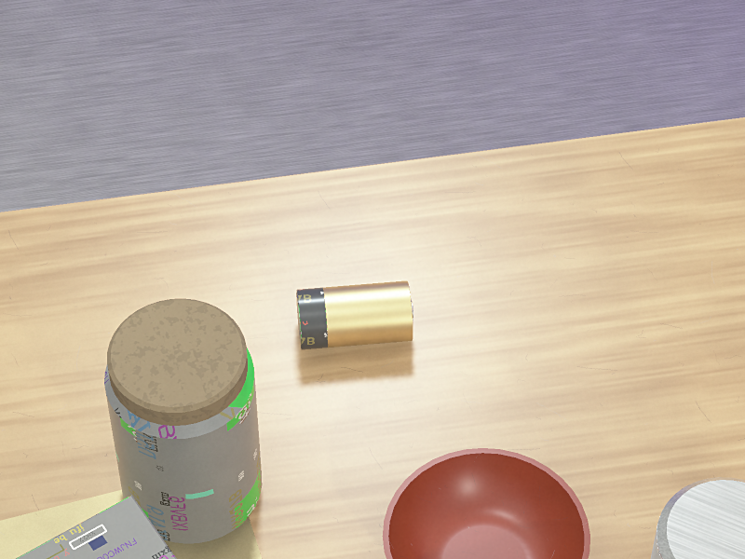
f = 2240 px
Looking through the camera, the battery at <355, 315> is about 1.2 metres away.
In the real scene, the battery at <355, 315> and the point at <398, 66> are separated by 1.4 metres, point to point.
In the real scene, the point at <89, 21> and the jar at <184, 418> are separated by 1.6 metres, point to point.
Seen from the camera, of the point at <425, 275> and the jar at <184, 418> the further one is the point at <425, 275>.
